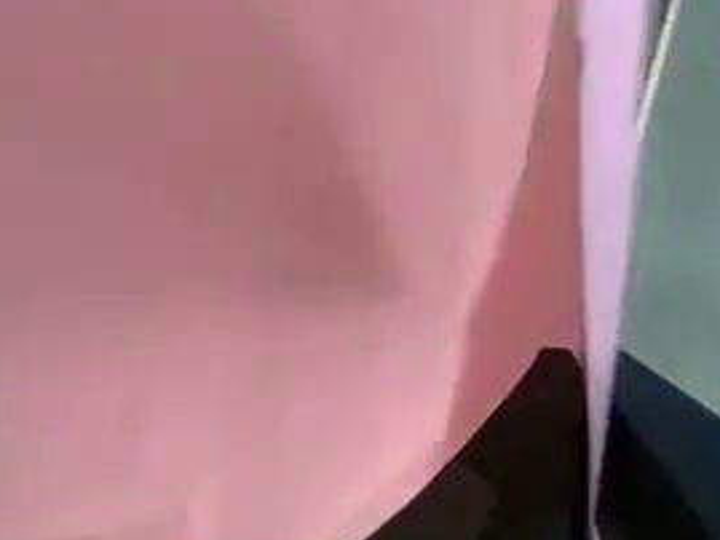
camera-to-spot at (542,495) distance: 6.7 cm
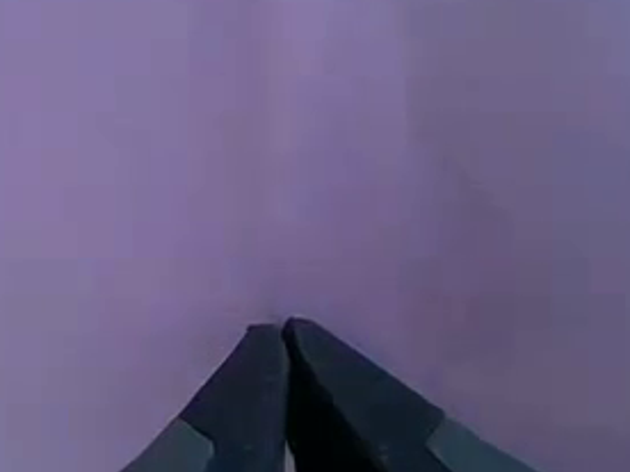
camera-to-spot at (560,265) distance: 11.7 cm
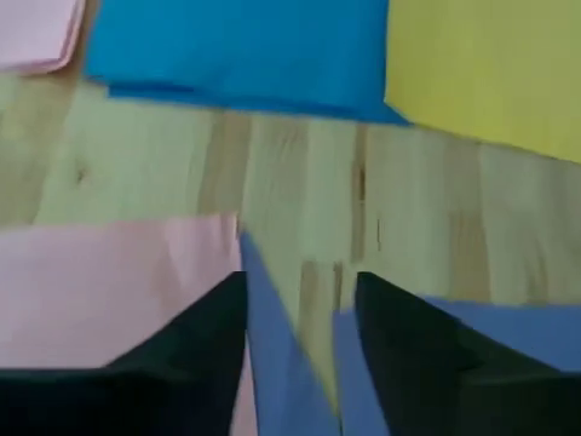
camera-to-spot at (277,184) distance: 27.7 cm
